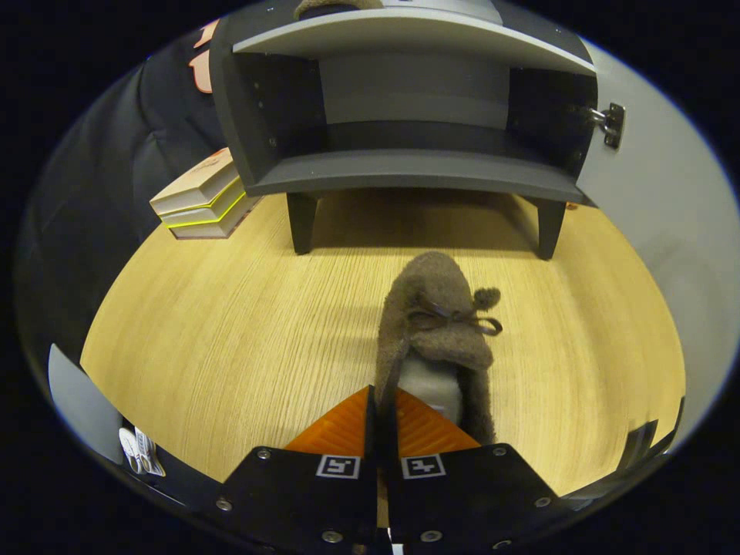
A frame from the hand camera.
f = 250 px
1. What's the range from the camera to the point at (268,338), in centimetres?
Approx. 22.3 cm.
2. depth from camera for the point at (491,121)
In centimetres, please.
Approx. 33.1 cm.
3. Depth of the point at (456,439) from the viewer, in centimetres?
Approx. 7.9 cm.
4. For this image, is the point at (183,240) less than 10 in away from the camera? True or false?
False.
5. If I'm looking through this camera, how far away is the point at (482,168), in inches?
Approx. 7.5 in.
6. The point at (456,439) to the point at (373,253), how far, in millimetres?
Approx. 229 mm.
